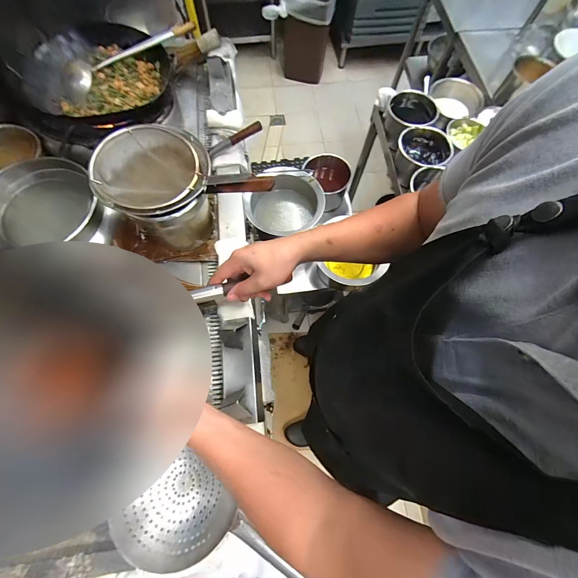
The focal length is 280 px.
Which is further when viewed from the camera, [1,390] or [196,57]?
[196,57]

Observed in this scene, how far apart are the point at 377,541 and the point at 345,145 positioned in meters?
1.85

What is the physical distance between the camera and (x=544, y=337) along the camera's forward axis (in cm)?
16.9

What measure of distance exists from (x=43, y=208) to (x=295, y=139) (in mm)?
1417

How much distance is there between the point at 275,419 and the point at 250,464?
1002 mm

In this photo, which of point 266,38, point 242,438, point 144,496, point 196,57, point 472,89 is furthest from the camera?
point 266,38

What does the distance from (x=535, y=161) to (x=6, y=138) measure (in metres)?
1.21

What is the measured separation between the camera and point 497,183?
0.739 ft

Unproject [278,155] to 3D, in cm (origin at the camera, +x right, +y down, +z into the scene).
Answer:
(-6.3, -79.4, 168.3)

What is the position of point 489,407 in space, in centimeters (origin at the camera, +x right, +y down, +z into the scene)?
(13.5, 7.9, 19.0)

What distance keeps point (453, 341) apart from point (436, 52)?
179.9cm

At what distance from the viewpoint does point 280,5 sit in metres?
1.39

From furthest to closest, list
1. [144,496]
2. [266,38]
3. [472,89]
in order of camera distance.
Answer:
[266,38]
[472,89]
[144,496]

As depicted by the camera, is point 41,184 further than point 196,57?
No

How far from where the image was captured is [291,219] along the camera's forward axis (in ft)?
3.34

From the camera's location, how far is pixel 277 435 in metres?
1.26

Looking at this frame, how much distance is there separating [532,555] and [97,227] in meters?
0.94

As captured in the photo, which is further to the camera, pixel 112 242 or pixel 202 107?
pixel 202 107

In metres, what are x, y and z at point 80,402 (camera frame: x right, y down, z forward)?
(-0.544, 0.296, 0.741)

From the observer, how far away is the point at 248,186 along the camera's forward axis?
1.986 ft

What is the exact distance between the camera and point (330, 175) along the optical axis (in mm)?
1115

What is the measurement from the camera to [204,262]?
839 millimetres

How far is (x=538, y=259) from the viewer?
0.18m
